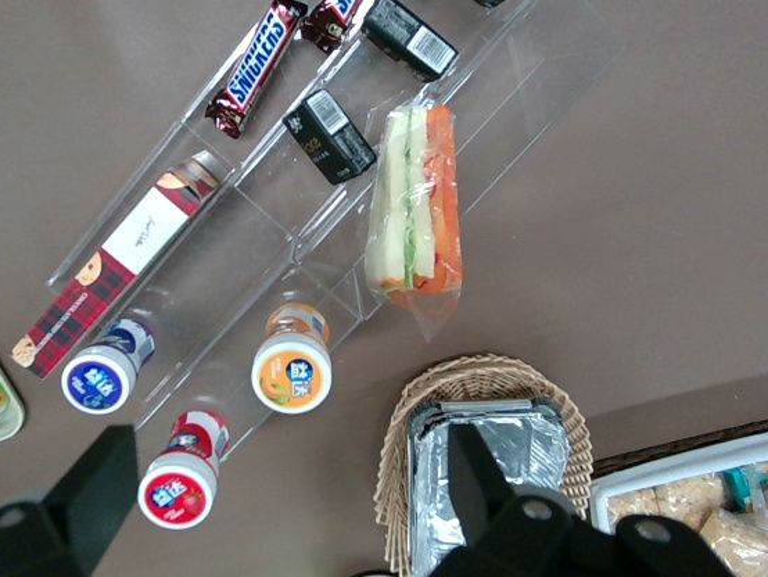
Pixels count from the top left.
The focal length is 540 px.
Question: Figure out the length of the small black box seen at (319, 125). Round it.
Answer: Approx. 7 cm

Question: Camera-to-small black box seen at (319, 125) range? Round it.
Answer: Approx. 41 cm

